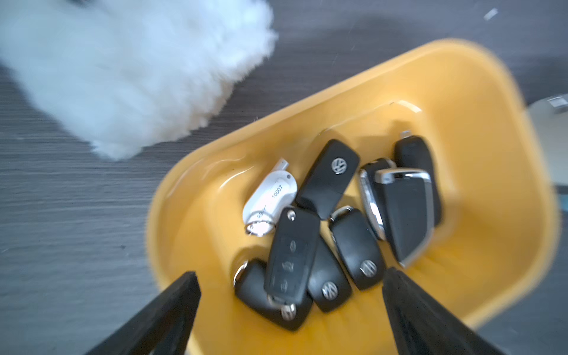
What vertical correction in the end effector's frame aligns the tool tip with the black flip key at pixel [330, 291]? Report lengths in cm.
down: 6.4
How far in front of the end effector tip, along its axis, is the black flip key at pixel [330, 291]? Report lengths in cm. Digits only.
3.9
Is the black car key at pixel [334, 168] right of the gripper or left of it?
right
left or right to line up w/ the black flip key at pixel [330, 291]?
right
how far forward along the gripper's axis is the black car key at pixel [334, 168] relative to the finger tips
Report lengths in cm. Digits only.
7.9
